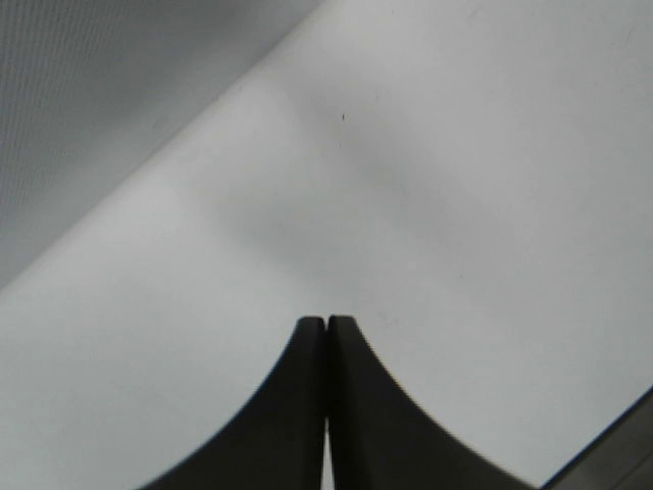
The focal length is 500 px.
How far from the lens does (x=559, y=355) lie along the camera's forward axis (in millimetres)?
314

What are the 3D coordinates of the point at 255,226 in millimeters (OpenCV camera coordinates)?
(-43, 2, 311)

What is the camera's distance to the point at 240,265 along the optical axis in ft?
1.017

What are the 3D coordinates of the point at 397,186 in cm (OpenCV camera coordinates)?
(4.5, -2.3, 31.3)

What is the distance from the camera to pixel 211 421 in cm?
31.0

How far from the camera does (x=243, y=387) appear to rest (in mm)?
310

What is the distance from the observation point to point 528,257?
31.4 cm

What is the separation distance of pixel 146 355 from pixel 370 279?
0.145 metres

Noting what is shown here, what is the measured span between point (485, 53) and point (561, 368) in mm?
200

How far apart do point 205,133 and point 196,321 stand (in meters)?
0.115

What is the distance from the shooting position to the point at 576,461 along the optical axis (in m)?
0.315

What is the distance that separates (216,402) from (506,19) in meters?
0.296

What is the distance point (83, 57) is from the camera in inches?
6.87

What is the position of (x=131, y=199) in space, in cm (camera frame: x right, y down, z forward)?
(-11.8, -1.4, 30.9)

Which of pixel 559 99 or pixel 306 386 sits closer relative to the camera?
pixel 306 386

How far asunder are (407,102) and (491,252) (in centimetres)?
10.7

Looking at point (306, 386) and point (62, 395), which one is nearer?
point (306, 386)

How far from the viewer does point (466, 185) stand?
31.4 cm

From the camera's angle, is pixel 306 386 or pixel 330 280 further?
pixel 330 280

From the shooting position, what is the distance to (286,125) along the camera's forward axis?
31.2cm

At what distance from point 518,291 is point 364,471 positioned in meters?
0.278
